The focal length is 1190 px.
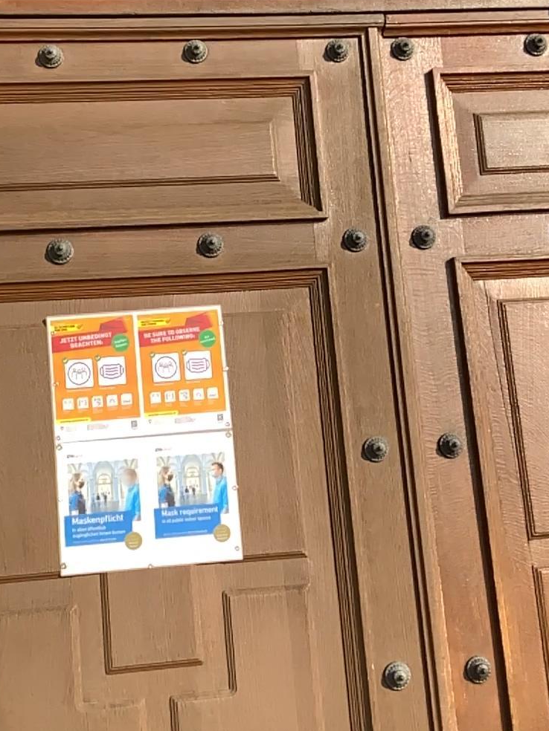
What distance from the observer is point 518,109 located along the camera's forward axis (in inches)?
121

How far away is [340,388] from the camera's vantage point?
114 inches

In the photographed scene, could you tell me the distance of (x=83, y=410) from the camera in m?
2.78

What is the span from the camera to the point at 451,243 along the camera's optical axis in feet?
9.86

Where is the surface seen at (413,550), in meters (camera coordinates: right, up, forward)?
(0.33, -0.43, 2.89)

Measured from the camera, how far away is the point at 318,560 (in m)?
2.86

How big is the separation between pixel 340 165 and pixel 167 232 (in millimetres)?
471

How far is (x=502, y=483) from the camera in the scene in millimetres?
2959

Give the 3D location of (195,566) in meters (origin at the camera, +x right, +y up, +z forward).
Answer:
(-0.19, -0.46, 2.80)

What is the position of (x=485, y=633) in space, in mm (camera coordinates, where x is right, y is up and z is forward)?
(495, -628, 2900)

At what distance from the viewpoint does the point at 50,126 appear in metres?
2.84

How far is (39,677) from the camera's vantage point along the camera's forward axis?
270cm

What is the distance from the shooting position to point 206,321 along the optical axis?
112 inches
